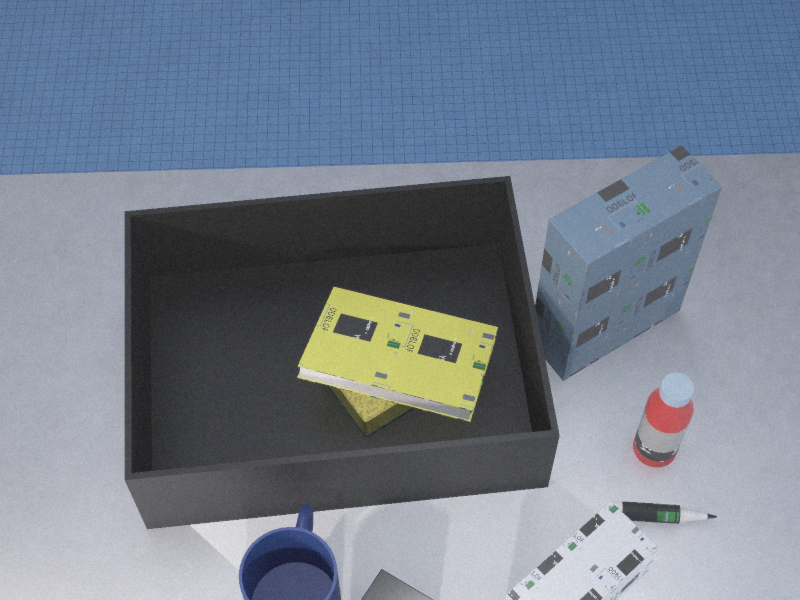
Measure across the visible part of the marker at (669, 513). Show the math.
Real span ≈ 9.4 cm
Endpoints: (621, 510), (716, 516)
Span in pixels = √((716 − 621)² + (516 − 510)²) = 95 px
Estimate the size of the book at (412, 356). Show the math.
Real span ≈ 17.7 cm
Endpoints: (314, 331), (484, 375)
Span in pixels = √((484 − 314)² + (375 − 331)²) = 176 px
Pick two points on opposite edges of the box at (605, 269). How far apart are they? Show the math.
Real span ≈ 20.9 cm
Endpoints: (536, 311), (715, 204)
Span in pixels = √((715 − 536)² + (311 − 204)²) = 209 px
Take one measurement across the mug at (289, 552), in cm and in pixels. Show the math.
Real span ≈ 7.9 cm
Endpoints: (245, 552), (332, 552)
Span in pixels = 332 − 245 = 87 px
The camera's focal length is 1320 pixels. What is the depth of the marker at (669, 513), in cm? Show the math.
Distance = focal length × real span ÷ span in pixels = 1320 × 9.4 ÷ 95 = 130.6 cm
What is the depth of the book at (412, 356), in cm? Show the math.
Distance = focal length × real span ÷ span in pixels = 1320 × 17.7 ÷ 176 = 132.8 cm
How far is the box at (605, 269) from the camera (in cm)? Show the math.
Distance = focal length × real span ÷ span in pixels = 1320 × 20.9 ÷ 209 = 132.0 cm
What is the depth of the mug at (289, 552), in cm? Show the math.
Distance = focal length × real span ÷ span in pixels = 1320 × 7.9 ÷ 87 = 119.9 cm
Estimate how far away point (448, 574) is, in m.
1.275
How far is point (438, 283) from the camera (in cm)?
144.4
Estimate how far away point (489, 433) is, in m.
1.349
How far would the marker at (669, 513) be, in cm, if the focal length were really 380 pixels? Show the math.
Distance = focal length × real span ÷ span in pixels = 380 × 9.4 ÷ 95 = 37.6 cm
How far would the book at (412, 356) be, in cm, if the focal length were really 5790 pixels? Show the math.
Distance = focal length × real span ÷ span in pixels = 5790 × 17.7 ÷ 176 = 582.3 cm
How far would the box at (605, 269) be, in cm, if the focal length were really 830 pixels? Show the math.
Distance = focal length × real span ÷ span in pixels = 830 × 20.9 ÷ 209 = 83.0 cm
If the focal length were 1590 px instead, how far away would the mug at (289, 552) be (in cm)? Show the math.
Distance = focal length × real span ÷ span in pixels = 1590 × 7.9 ÷ 87 = 144.4 cm
